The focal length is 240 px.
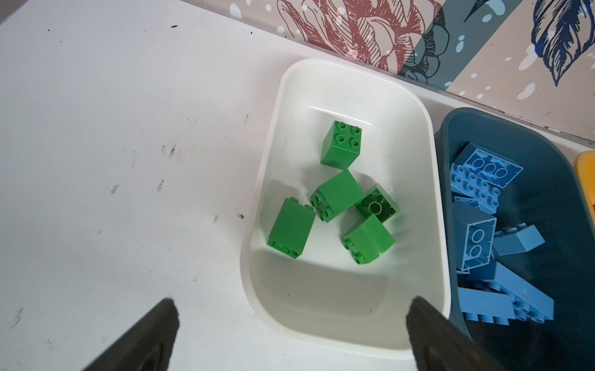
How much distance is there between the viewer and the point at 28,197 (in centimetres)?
20.6

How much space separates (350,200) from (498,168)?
0.707 feet

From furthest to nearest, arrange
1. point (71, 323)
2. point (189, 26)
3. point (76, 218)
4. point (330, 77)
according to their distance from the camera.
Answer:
point (189, 26) → point (330, 77) → point (76, 218) → point (71, 323)

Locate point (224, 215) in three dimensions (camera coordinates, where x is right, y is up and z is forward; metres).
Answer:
(-0.073, -0.027, 0.239)

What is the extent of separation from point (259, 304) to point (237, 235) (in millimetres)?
86

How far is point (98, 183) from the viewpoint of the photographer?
223 millimetres

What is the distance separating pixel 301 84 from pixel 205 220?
0.17 meters

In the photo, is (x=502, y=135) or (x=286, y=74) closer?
(x=286, y=74)

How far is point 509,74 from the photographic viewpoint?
1.227 feet

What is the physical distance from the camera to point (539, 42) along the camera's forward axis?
33.1cm

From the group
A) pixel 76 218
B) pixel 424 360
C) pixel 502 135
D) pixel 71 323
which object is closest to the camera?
pixel 424 360

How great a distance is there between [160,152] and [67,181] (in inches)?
3.20

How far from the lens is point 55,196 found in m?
0.21

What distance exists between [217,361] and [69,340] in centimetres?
11.2

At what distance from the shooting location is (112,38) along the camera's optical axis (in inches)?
11.06

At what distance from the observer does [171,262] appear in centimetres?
21.5

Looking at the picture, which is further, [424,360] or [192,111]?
[192,111]

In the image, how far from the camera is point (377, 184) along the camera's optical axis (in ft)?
0.88

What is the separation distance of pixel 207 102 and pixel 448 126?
28.0cm

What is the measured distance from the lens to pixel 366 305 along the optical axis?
0.24m

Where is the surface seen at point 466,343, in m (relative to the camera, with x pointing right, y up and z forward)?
(0.048, -0.042, 0.073)

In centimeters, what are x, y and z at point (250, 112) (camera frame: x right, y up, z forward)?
(-5.8, 8.4, 28.7)

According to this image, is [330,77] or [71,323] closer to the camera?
[71,323]
